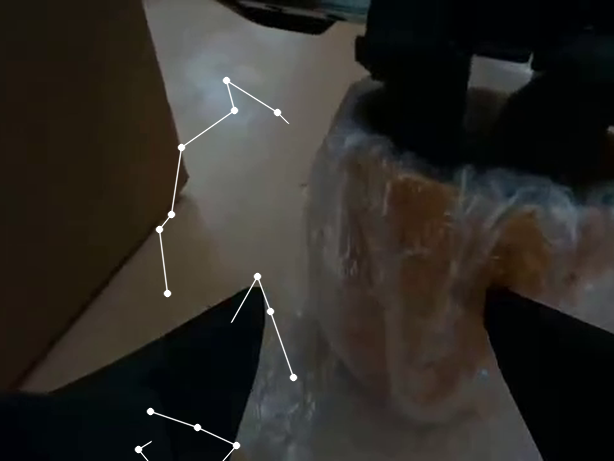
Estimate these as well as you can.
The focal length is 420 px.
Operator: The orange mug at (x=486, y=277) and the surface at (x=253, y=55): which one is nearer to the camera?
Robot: Comparing the orange mug at (x=486, y=277) with the surface at (x=253, y=55), the nearer to the camera is the orange mug at (x=486, y=277).
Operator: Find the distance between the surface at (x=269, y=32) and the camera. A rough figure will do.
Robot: From the lens, the surface at (x=269, y=32) is about 0.45 m away.
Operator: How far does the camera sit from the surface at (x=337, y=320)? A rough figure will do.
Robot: From the look of it, the surface at (x=337, y=320) is 0.15 m from the camera.
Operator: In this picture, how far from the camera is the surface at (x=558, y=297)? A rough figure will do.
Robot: From the lens, the surface at (x=558, y=297) is about 0.11 m away.
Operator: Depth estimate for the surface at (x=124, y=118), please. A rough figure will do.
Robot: The camera is separated from the surface at (x=124, y=118) by 0.19 m.
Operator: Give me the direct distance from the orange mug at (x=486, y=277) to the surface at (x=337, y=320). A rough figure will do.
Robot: The segment joining the orange mug at (x=486, y=277) and the surface at (x=337, y=320) has a length of 0.06 m.
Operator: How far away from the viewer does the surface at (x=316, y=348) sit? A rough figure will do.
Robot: Measured from the camera, the surface at (x=316, y=348) is 0.19 m away.
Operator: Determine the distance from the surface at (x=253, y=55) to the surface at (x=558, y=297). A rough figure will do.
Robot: The vector from the surface at (x=253, y=55) to the surface at (x=558, y=297) has a length of 0.38 m.
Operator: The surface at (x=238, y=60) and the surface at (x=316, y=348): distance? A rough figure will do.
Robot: The distance of the surface at (x=238, y=60) from the surface at (x=316, y=348) is about 0.31 m.
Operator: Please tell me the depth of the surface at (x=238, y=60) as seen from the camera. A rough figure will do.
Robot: The surface at (x=238, y=60) is at a depth of 0.40 m.
